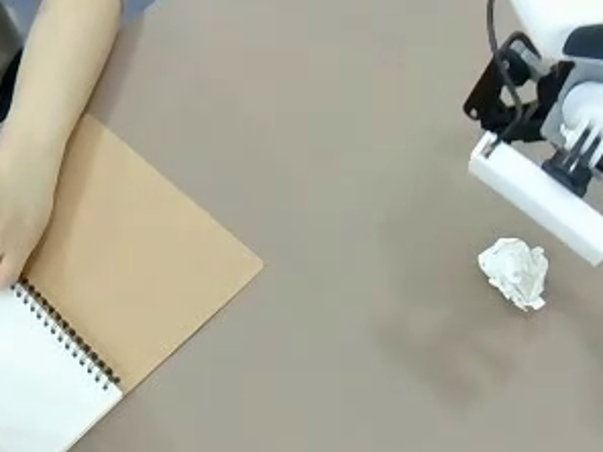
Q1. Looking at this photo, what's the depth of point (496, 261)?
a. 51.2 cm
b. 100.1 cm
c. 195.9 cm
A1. a

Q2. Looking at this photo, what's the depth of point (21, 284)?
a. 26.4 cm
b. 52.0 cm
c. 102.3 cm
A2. b

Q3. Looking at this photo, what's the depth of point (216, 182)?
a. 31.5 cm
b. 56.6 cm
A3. b

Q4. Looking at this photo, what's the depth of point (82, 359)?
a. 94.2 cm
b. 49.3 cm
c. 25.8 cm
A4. b

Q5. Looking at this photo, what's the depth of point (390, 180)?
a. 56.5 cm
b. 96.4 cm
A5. a

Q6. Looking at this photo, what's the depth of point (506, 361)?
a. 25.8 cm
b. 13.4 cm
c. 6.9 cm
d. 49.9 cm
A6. d

